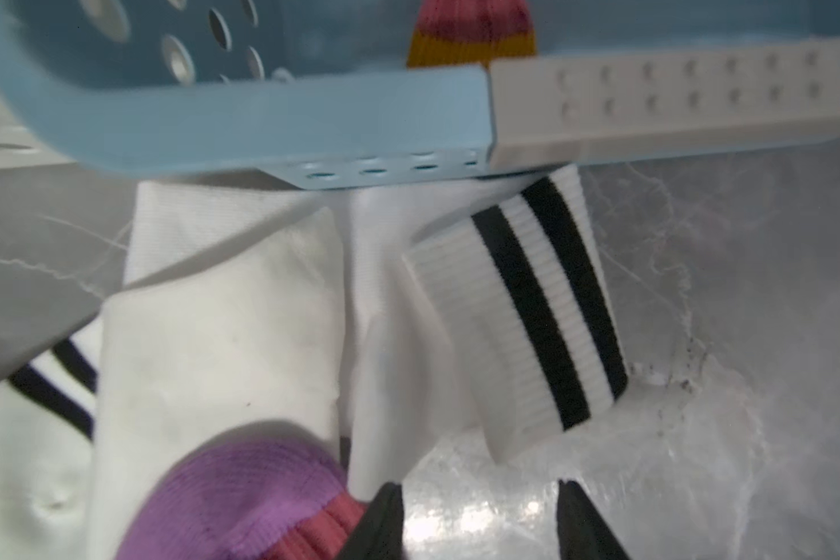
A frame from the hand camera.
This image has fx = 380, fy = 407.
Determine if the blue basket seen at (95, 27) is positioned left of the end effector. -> yes
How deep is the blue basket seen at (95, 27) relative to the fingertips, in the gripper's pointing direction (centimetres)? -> 0.6 centimetres from the fingertips.
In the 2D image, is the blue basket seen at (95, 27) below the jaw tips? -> No.
